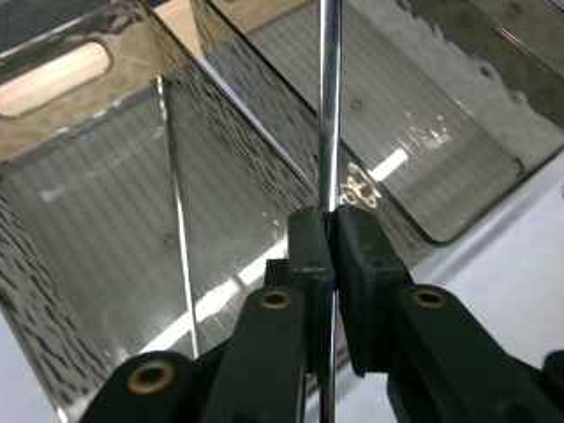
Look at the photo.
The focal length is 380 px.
The segment joining the spot at (506, 111) and the metal chopstick at (326, 106) has a length of 258 millimetres.
The distance from the camera to the spot at (538, 291) comes out to 264 millimetres.
The real-world distance between the spot at (99, 198) and the spot at (538, 291) is approximately 323 millimetres.
From the camera's viewpoint, the closer of the metal chopstick at (326, 106) and the spot at (506, 111) is the metal chopstick at (326, 106).
The spot at (90, 355) and the spot at (383, 90) differ in depth, and the closer of them is the spot at (90, 355).
